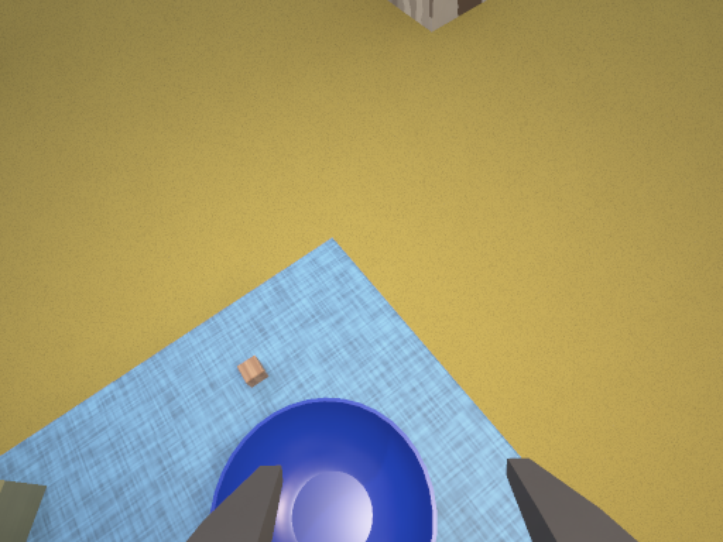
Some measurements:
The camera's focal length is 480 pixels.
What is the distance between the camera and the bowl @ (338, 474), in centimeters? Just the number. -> 41.2
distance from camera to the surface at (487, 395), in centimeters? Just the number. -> 128.2
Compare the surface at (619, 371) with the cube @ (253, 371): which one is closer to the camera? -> cube @ (253, 371)
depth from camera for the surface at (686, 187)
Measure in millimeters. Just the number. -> 1535
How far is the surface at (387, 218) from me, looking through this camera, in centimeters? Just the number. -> 158.7
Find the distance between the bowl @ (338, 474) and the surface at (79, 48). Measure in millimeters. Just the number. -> 2493
